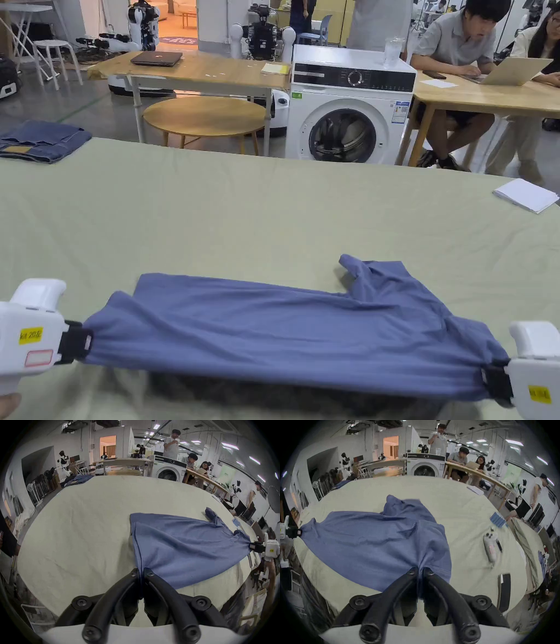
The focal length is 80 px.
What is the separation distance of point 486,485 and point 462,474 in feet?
7.69

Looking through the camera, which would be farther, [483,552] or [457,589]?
[483,552]

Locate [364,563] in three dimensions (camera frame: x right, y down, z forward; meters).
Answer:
(-0.145, 0.080, 0.178)

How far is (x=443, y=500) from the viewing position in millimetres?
442

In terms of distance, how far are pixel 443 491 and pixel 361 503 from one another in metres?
0.54

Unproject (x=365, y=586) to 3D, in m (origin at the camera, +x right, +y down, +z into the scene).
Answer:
(-0.136, 0.136, 0.154)

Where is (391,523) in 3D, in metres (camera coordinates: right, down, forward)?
(-0.092, -0.028, 0.258)

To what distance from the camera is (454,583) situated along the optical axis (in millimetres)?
189

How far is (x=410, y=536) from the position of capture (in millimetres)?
225

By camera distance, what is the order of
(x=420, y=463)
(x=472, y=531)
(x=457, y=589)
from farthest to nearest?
(x=420, y=463) > (x=472, y=531) > (x=457, y=589)

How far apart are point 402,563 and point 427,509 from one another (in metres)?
0.25

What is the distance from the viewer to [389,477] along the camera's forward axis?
29.56 inches

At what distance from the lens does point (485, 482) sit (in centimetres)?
251.6

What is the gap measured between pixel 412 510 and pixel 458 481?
798 millimetres

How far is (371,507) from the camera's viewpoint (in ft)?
1.22

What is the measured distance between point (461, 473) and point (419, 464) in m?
1.17

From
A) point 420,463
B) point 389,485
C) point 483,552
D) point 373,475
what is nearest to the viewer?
point 483,552

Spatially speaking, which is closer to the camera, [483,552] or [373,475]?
[483,552]

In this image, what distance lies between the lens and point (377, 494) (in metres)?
0.46

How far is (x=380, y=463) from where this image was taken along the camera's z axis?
3.352 ft

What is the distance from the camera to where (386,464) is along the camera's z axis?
3.576 feet

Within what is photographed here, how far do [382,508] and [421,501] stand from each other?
0.643 feet

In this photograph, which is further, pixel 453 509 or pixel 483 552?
pixel 453 509
